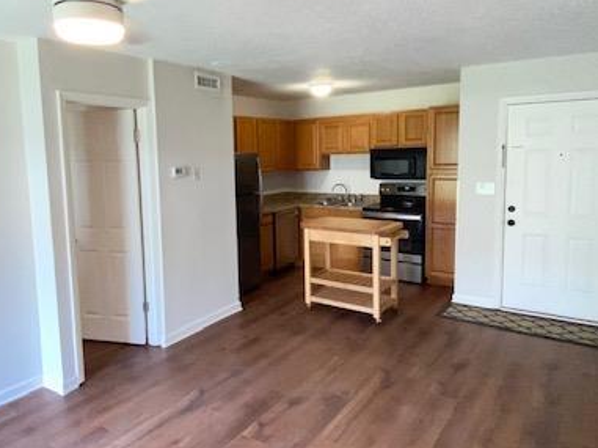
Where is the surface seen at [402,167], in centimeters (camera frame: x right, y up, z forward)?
(127, 72, 568)

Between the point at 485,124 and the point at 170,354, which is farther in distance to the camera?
the point at 485,124

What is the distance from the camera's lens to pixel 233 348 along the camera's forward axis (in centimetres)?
376

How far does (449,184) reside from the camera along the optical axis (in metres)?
5.21

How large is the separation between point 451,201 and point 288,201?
7.17 ft

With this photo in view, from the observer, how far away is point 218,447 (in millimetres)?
2530

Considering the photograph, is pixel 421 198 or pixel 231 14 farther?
pixel 421 198

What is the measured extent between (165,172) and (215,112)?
87 centimetres

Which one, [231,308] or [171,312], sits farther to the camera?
[231,308]

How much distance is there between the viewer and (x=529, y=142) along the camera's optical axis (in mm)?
4259

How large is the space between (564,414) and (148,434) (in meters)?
2.52

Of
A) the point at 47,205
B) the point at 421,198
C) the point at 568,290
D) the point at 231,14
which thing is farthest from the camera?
the point at 421,198

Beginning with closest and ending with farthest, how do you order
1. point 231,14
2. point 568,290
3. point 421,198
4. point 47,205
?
point 231,14 → point 47,205 → point 568,290 → point 421,198

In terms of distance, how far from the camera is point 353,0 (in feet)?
7.52

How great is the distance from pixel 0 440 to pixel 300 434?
5.86 feet

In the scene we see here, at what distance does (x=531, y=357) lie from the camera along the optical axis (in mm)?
3649

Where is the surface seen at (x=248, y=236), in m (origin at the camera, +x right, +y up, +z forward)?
(-0.61, -0.14, 5.19)

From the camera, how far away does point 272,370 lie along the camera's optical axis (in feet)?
11.2

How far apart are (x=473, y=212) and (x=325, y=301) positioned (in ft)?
5.63

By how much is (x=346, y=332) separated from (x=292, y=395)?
1146 mm

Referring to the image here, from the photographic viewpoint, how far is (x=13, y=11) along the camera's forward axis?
214 centimetres

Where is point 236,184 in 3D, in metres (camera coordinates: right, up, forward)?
(-0.73, 0.45, 4.95)

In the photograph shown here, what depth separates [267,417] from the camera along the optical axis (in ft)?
9.27
